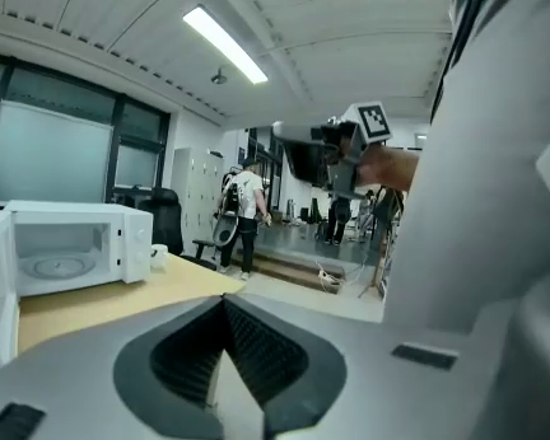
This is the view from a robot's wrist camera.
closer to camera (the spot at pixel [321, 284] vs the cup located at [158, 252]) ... cup located at [158, 252]
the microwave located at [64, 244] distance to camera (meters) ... 0.47
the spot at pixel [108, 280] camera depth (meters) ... 0.48
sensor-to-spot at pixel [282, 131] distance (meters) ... 0.27
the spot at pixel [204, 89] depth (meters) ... 2.69
